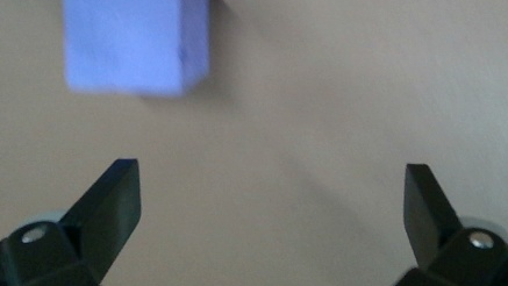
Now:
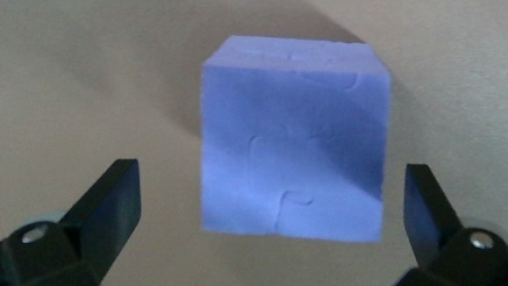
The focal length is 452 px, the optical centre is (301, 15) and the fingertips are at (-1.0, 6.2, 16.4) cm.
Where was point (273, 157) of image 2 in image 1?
[108, 35]
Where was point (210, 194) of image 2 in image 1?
[72, 64]
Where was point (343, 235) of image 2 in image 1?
[153, 82]
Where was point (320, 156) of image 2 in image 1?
[137, 32]
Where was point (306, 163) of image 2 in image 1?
[129, 37]
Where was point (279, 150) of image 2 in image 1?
[112, 30]
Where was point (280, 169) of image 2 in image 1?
[113, 43]
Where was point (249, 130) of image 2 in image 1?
[93, 21]
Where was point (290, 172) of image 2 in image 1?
[119, 44]
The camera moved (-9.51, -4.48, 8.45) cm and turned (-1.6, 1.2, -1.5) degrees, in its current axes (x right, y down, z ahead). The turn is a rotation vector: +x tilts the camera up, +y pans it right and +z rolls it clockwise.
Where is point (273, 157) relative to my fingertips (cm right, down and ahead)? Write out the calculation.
In image 1: (108, 35)
Lens distortion: small
Without the rotation = (108, 35) rotated by (1.6, -1.2, 1.5) degrees = (97, 17)
Parallax in x = 97 - 273 = -176 px
Pixels from centre = 97 - 301 = -204 px
Depth = (focal length * move right - pixels from centre * move ahead) / parallax = (452 * (-9.51) - (-204) * 8.45) / (-176) = (-4298.52 - (-1723.8)) / (-176) = -2574.72 / (-176) = 14.6 cm
Right of the camera = (x - centre x) * depth / focal length = (273 - 301) * 14.6 / 452 = -0.9 cm
Down from the camera = (y - centre y) * depth / focal length = (157 - 15) * 14.6 / 452 = 4.6 cm
From the fingertips = (right, down, depth) - fingertips = (-0.9, 4.6, 14.6) - (-1.0, 6.2, 16.4) = (0.1, -1.6, -1.8) cm
Would closing now pinch that exact spot? maybe
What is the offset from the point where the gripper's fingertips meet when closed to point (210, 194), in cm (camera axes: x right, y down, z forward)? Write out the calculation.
In image 1: (72, 64)
Lens distortion: small
Without the rotation = (72, 64) rotated by (1.6, -1.2, 1.5) degrees = (60, 46)
Parallax in x = 60 - 210 = -150 px
Pixels from centre = 60 - 301 = -241 px
Depth = (focal length * move right - pixels from centre * move ahead) / parallax = (452 * (-9.51) - (-241) * 8.45) / (-150) = (-4298.52 - (-2036.45)) / (-150) = -2262.07 / (-150) = 15.1 cm
Right of the camera = (x - centre x) * depth / focal length = (210 - 301) * 15.1 / 452 = -3.0 cm
Down from the camera = (y - centre y) * depth / focal length = (194 - 15) * 15.1 / 452 = 6.0 cm
From the fingertips = (right, down, depth) - fingertips = (-3.0, 6.0, 15.1) - (-1.0, 6.2, 16.4) = (-2.0, -0.2, -1.3) cm
Would closing now pinch that exact spot? yes
